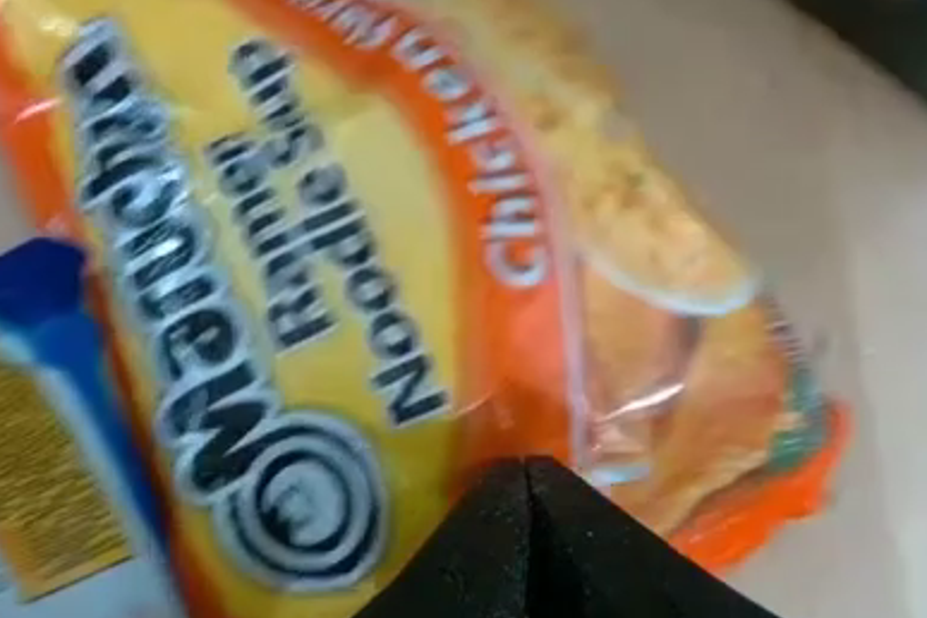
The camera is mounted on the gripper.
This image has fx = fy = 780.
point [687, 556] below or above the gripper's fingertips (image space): below
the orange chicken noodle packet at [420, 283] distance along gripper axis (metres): 0.006
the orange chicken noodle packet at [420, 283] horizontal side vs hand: left
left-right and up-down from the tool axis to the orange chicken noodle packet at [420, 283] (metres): 0.014 to the left / 0.028 up
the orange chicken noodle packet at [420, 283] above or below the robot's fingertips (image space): above
